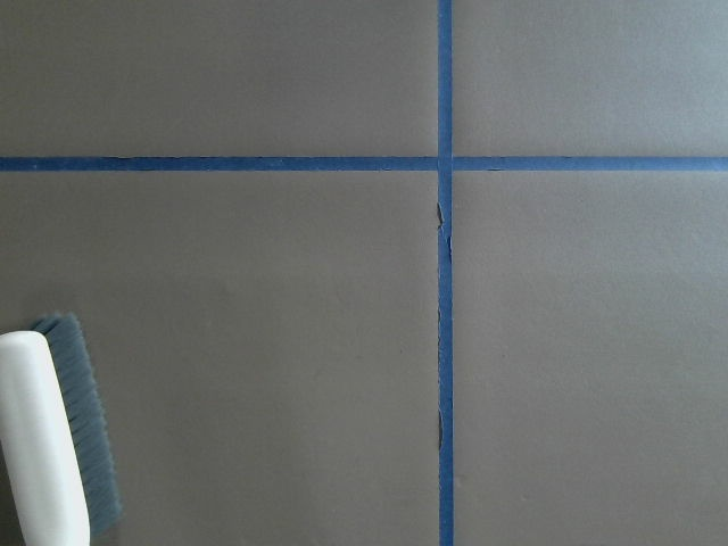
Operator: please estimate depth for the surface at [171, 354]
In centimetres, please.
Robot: 36.9 centimetres.
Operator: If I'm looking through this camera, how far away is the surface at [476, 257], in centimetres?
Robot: 37.6 centimetres.
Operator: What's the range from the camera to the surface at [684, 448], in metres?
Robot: 0.384 metres.
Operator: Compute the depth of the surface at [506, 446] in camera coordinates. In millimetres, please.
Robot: 379 millimetres.
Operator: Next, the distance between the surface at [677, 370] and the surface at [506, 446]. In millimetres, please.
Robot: 137 millimetres.
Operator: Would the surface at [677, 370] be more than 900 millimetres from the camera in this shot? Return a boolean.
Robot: False
